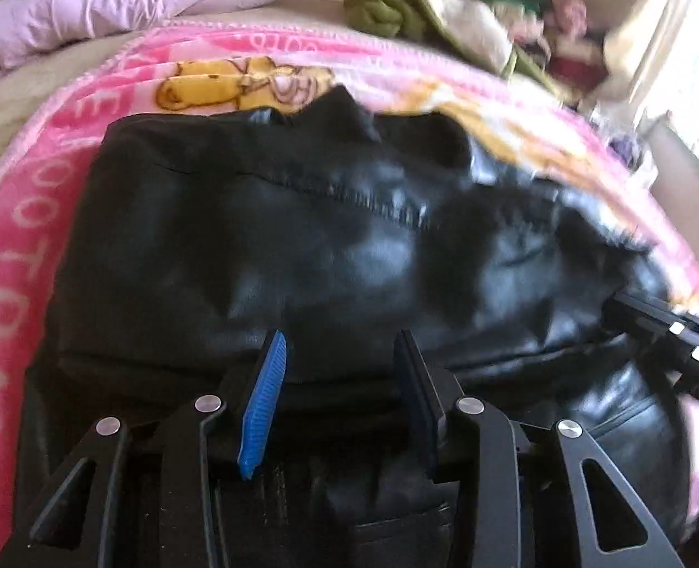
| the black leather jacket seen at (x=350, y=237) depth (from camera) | 6.6 inches |
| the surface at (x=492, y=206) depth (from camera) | 8.3 inches |
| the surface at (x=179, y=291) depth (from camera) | 4.7 inches |
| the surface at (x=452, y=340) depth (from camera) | 6.0 inches |
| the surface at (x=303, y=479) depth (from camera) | 4.6 inches |
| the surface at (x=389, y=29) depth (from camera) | 25.9 inches |
